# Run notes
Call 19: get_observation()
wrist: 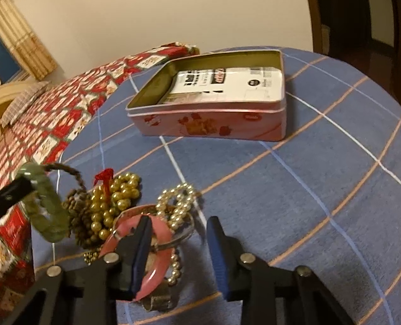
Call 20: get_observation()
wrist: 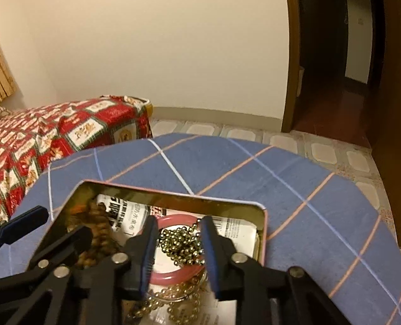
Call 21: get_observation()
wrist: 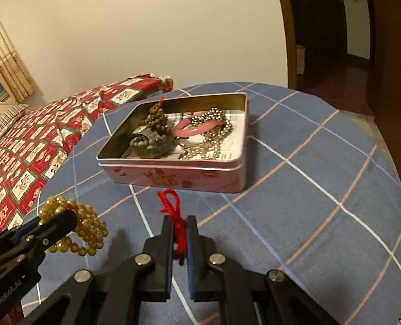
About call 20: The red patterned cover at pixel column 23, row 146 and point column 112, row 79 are 1229 mm apart.
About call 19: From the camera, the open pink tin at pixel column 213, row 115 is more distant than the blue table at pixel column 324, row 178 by 46 mm.
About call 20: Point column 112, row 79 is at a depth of 1378 mm.
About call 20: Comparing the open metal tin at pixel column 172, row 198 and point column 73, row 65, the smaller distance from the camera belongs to the open metal tin at pixel column 172, row 198.
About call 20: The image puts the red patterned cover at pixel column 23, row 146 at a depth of 362 mm.
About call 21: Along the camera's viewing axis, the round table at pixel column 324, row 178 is 194 mm out.
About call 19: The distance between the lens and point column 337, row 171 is 150 mm.
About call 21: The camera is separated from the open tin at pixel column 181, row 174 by 211 mm.
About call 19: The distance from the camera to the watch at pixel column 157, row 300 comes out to 108 mm.
